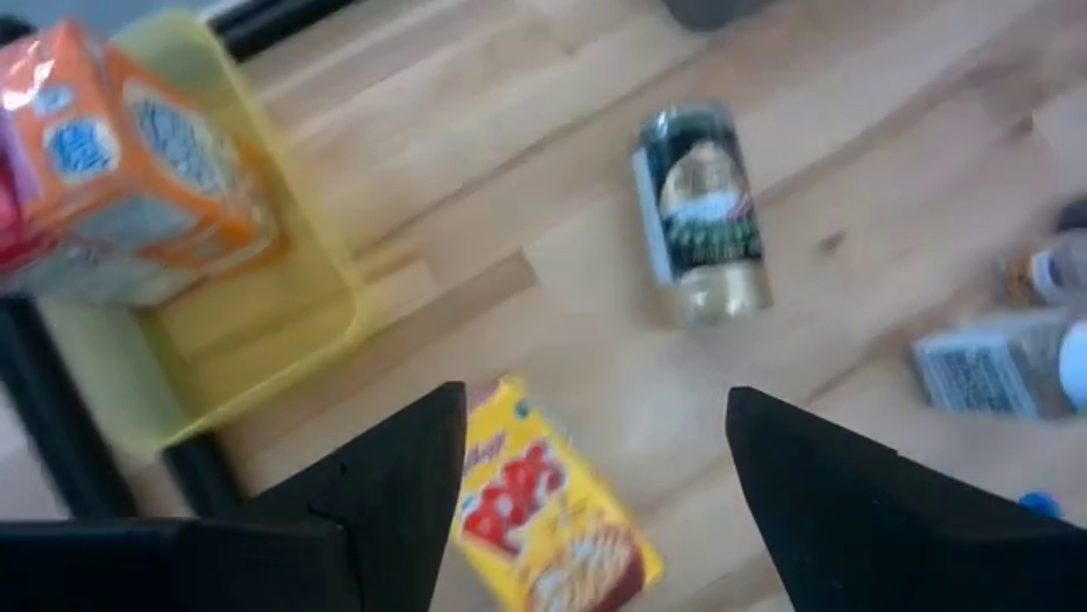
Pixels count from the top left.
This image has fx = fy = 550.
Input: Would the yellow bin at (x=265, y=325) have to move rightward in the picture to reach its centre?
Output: yes
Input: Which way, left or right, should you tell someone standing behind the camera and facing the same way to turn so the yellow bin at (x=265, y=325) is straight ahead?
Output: left
